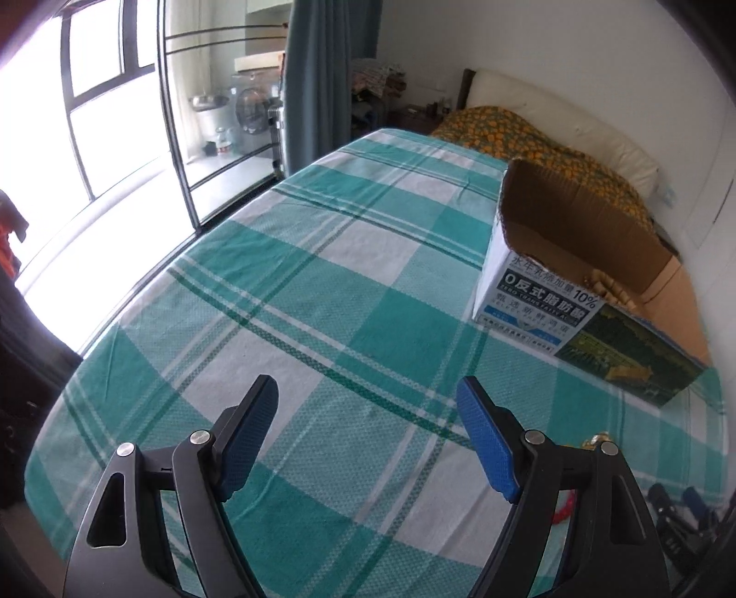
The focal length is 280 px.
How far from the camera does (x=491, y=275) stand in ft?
0.658

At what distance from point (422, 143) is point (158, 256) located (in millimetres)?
1474

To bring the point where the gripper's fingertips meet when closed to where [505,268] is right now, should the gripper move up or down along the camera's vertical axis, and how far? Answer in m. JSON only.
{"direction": "up", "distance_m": 0.060}

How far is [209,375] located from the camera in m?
0.179

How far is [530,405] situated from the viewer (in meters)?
0.182

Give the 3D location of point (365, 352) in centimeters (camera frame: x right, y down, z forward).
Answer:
(0.0, 3.5, 20.4)

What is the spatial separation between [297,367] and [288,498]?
0.090 m

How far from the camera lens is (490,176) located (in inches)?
17.24

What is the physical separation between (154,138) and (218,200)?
30.99 inches

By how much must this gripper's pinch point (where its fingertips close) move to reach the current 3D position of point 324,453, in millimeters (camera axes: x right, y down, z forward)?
(-25, 56, 25)

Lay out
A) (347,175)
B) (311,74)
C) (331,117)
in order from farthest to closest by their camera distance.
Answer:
(331,117)
(311,74)
(347,175)

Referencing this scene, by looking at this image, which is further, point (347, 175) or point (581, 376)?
point (347, 175)

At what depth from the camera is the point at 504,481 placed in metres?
0.062

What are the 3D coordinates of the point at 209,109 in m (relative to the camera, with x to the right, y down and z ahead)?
(-1.421, -1.775, 1.833)

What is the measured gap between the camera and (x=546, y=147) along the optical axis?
139.1 cm

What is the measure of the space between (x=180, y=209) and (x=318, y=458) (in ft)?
5.931

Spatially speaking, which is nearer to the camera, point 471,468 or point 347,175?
point 471,468

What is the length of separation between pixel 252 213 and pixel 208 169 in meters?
2.381

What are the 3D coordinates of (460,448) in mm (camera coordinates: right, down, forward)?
(62, 94, 162)

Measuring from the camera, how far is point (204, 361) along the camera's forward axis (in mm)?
185

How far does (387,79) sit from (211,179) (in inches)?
57.12

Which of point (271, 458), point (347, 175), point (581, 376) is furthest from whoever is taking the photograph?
point (347, 175)

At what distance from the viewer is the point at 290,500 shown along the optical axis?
134mm

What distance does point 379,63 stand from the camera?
5.251 ft

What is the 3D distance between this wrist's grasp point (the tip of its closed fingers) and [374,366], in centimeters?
6.8

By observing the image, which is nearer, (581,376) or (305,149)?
(581,376)

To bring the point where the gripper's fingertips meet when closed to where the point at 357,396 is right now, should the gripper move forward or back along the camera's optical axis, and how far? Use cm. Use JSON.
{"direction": "forward", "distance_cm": 5.2}
